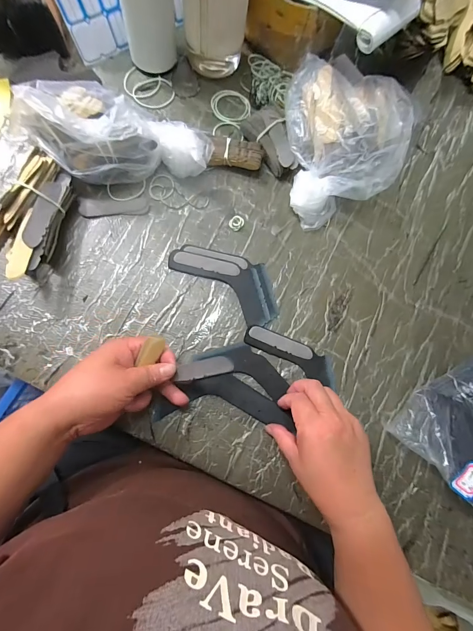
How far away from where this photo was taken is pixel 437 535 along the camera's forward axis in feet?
1.172

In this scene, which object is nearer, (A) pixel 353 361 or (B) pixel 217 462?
(B) pixel 217 462

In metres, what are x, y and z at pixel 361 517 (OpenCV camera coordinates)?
(0.112, 0.181, 0.279)

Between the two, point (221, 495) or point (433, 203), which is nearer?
point (221, 495)

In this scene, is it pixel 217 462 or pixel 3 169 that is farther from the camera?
pixel 3 169

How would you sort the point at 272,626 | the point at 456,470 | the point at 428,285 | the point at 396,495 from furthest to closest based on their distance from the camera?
the point at 428,285 → the point at 396,495 → the point at 456,470 → the point at 272,626

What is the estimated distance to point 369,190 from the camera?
16.00 inches

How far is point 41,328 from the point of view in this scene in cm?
36.1

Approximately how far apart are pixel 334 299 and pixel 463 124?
352mm

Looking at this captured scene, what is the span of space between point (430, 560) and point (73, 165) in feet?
1.995

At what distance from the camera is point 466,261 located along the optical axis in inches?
17.09

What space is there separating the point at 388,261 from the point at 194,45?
1.250 ft

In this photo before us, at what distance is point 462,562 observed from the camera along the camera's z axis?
1.163 feet

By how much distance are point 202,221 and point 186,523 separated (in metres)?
0.327

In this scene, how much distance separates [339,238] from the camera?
1.384 feet

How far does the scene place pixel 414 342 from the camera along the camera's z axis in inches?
15.87

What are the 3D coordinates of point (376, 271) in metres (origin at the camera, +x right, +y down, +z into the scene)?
(0.189, -0.059, 0.419)

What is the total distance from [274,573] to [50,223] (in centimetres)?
39.8

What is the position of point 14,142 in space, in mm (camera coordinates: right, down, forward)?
(-285, -222, 399)

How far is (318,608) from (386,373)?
0.256 metres

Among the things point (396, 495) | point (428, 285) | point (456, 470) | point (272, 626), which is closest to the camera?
point (272, 626)

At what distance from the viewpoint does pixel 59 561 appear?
0.189 metres

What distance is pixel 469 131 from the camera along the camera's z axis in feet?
1.549
